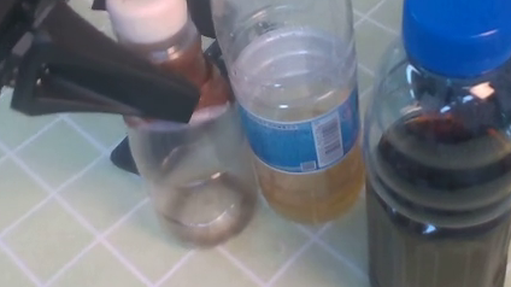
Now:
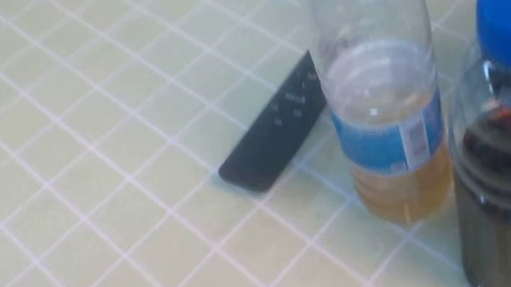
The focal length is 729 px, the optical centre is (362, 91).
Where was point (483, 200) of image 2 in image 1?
[394, 212]
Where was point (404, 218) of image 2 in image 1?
[311, 219]
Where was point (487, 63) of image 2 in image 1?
[411, 66]
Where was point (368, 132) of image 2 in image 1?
[277, 127]
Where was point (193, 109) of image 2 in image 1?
hidden
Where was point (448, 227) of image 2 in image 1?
[356, 232]
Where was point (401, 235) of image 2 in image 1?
[306, 238]
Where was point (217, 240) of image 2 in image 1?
[102, 229]
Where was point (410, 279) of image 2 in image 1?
[310, 285]
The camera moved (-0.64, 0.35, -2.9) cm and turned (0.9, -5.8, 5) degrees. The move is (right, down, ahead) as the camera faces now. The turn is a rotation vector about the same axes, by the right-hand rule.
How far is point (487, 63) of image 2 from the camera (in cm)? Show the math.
In image 1: (411, 66)
Lens distortion: small
With the camera's turn undone = (411, 66) rotated by (-0.9, 5.8, -5) degrees = (484, 70)
Parallax in y = 70 - 63 = 7 px, too small to triangulate
Depth by eye: about 30.4 cm
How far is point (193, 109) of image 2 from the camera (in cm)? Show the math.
In image 1: hidden, so can't triangulate
Depth by eye: about 56.5 cm
